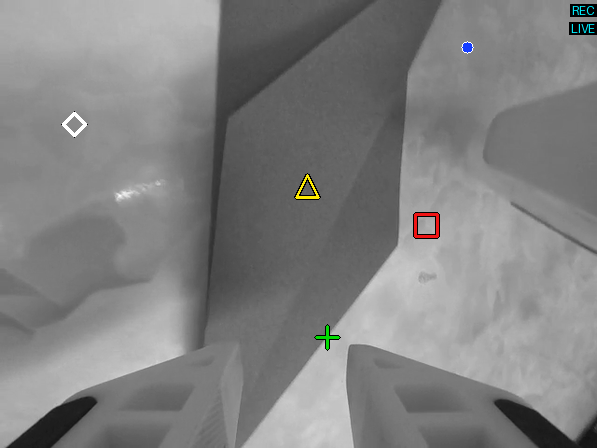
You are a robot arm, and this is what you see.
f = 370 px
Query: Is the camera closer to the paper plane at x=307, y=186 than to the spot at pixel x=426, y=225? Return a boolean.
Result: True
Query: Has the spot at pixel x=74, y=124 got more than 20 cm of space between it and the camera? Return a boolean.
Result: False
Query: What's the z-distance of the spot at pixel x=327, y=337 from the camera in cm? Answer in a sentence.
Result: The camera is 16.0 cm from the spot at pixel x=327, y=337.
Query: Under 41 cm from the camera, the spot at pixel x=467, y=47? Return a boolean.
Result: True
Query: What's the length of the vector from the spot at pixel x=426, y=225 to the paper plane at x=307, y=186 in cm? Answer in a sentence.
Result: It comes to 7.7 cm.
